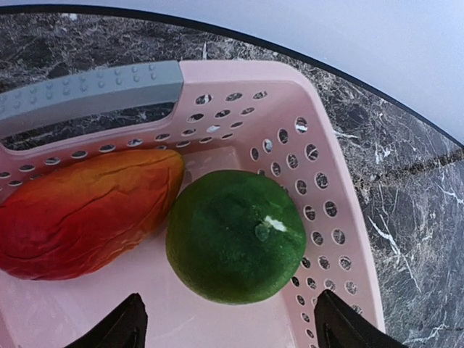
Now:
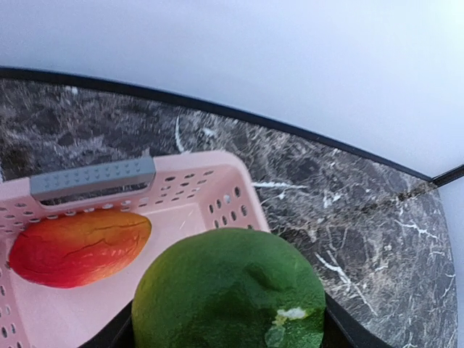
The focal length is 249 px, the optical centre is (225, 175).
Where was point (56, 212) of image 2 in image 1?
[31, 159]
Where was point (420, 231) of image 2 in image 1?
[458, 201]
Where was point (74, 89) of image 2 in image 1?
[72, 16]
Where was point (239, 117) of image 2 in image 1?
[278, 51]
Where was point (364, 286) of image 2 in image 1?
[411, 257]
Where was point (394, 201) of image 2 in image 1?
[436, 164]
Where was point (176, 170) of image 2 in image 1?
[215, 83]
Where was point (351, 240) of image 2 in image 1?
[401, 204]
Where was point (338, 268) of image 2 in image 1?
[390, 236]
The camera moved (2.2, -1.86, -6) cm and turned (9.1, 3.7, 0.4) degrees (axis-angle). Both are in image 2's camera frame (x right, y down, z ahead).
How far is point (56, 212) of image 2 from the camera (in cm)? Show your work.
Match in image 1: (31, 159)
Lens distortion: too large to triangulate
Estimated depth ≈ 14.5 cm
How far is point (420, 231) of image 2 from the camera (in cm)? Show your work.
Match in image 1: (458, 201)
Lens distortion: too large to triangulate
Estimated depth ≈ 43.8 cm
